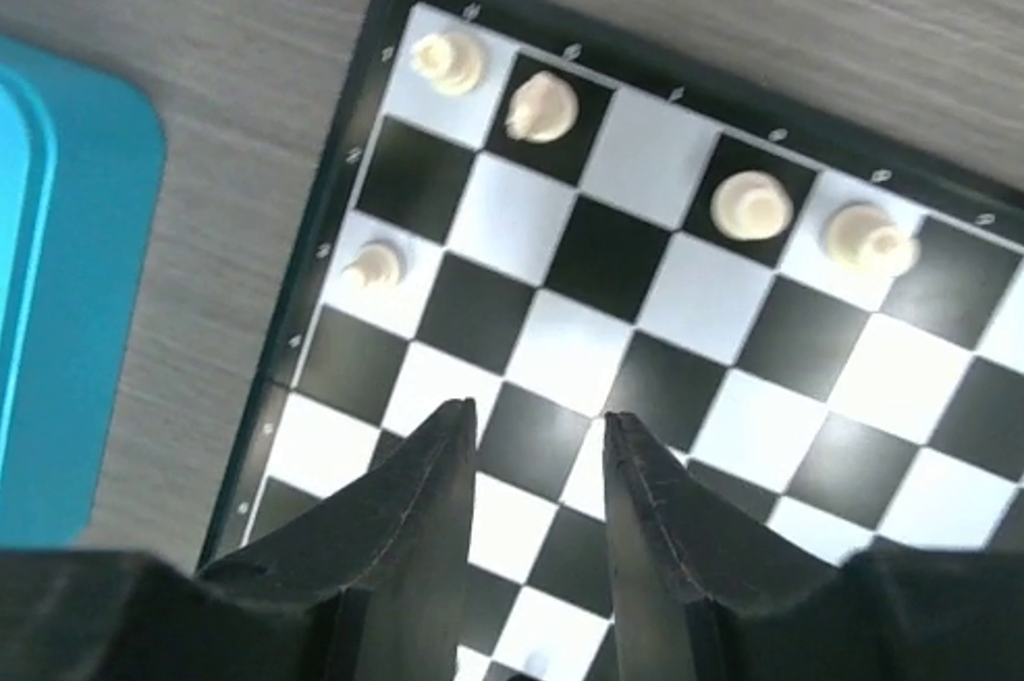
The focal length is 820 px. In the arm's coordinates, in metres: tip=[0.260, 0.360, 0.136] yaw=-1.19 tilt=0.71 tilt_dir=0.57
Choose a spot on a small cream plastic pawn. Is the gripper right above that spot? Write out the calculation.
Small cream plastic pawn: pixel (748, 206)
Spot straight below the gripper: (594, 328)
Offset right in the image ≈ 0.043 m
Offset up in the image ≈ 0.038 m
Image right, in the arm's axes = (cos(yaw), sin(yaw)) = (cos(-1.19), sin(-1.19)) = (0.372, -0.928)
Image up, in the arm's axes = (-sin(yaw), cos(yaw)) = (0.928, 0.372)
Move = offset right * image right + offset up * image up = 0.043 * (0.372, -0.928) + 0.038 * (0.928, 0.372) = (0.051, -0.026) m
Target = tip + move = (0.260, 0.360) + (0.051, -0.026) = (0.311, 0.334) m
Length of the move = sqrt(0.051^2 + (-0.026)^2) = 0.057 m
Lined up (within 0.02 m)? 0.057 >= 0.02, so no
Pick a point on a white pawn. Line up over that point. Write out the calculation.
White pawn: pixel (449, 59)
Spot straight below the gripper: (594, 328)
Offset right in the image ≈ -0.043 m
Offset up in the image ≈ 0.079 m
Image right, in the arm's axes = (cos(yaw), sin(yaw)) = (cos(-1.19), sin(-1.19)) = (0.372, -0.928)
Image up, in the arm's axes = (-sin(yaw), cos(yaw)) = (0.928, 0.372)
Move = offset right * image right + offset up * image up = -0.043 * (0.372, -0.928) + 0.079 * (0.928, 0.372) = (0.057, 0.069) m
Target = tip + move = (0.260, 0.360) + (0.057, 0.069) = (0.317, 0.429) m
Length of the move = sqrt(0.057^2 + 0.069^2) = 0.089 m
Already lined up (within 0.02 m)? 0.089 >= 0.02, so no
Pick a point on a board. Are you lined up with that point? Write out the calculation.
Board: pixel (1008, 393)
Spot straight below the gripper: (594, 328)
Offset right in the image ≈ 0.122 m
Offset up in the image ≈ -0.015 m
Image right, in the arm's axes = (cos(yaw), sin(yaw)) = (cos(-1.19), sin(-1.19)) = (0.372, -0.928)
Image up, in the arm's axes = (-sin(yaw), cos(yaw)) = (0.928, 0.372)
Move = offset right * image right + offset up * image up = 0.122 * (0.372, -0.928) + (-0.015) * (0.928, 0.372) = (0.031, -0.119) m
Target = tip + move = (0.260, 0.360) + (0.031, -0.119) = (0.291, 0.241) m
Length of the move = sqrt(0.031^2 + (-0.119)^2) = 0.123 m
Lined up (within 0.02 m)? 0.123 >= 0.02, so no
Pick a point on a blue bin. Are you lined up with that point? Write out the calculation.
Blue bin: pixel (75, 179)
Spot straight below the gripper: (594, 328)
Offset right in the image ≈ -0.148 m
Offset up in the image ≈ 0.043 m
Image right, in the arm's axes = (cos(yaw), sin(yaw)) = (cos(-1.19), sin(-1.19)) = (0.372, -0.928)
Image up, in the arm's axes = (-sin(yaw), cos(yaw)) = (0.928, 0.372)
Move = offset right * image right + offset up * image up = -0.148 * (0.372, -0.928) + 0.043 * (0.928, 0.372) = (-0.015, 0.153) m
Target = tip + move = (0.260, 0.360) + (-0.015, 0.153) = (0.245, 0.513) m
Length of the move = sqrt((-0.015)^2 + 0.153^2) = 0.154 m
Lined up (within 0.02 m)? 0.154 >= 0.02, so no
